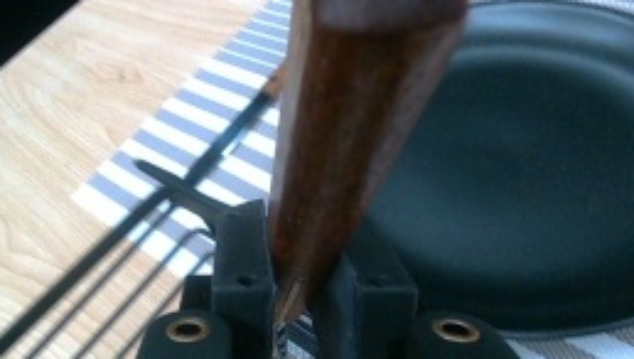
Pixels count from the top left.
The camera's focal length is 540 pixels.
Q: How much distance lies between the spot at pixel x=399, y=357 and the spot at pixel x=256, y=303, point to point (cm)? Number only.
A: 2.2
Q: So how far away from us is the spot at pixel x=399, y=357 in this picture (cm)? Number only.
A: 7.8
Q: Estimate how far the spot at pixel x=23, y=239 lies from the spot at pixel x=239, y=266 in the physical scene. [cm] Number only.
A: 31.3
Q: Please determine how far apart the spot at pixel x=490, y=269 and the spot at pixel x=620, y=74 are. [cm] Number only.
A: 13.3
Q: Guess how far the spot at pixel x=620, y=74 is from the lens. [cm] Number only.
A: 30.7
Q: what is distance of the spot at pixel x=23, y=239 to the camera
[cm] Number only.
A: 33.2
